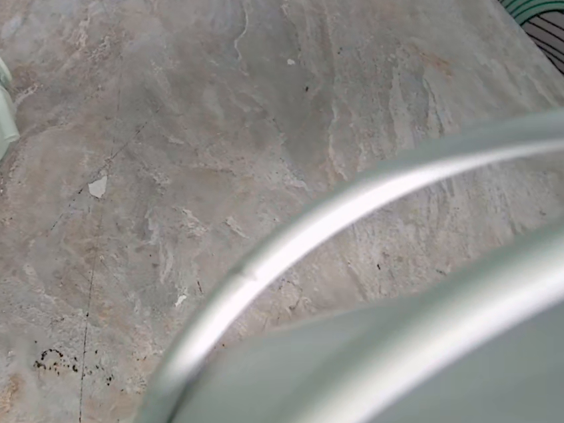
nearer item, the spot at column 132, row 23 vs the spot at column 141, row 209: spot at column 141, row 209
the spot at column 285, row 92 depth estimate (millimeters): 484
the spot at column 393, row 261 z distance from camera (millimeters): 450
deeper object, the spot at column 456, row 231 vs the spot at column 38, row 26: spot at column 456, row 231
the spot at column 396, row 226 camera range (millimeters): 468
